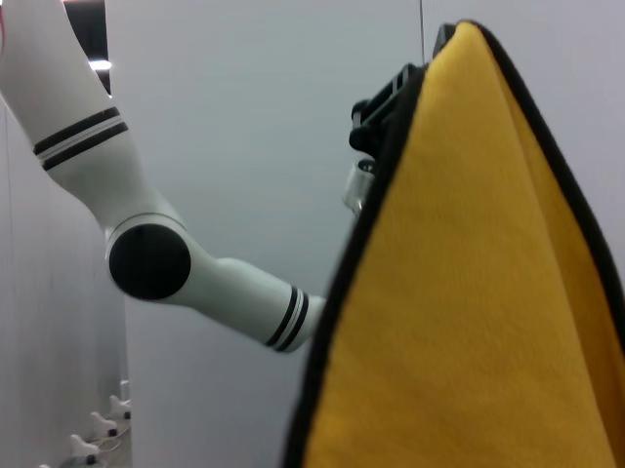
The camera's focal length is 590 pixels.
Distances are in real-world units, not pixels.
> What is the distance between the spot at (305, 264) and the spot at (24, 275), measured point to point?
206.7 centimetres
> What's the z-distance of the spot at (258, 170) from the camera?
77.0 centimetres
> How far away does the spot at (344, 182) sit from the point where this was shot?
76.8 centimetres
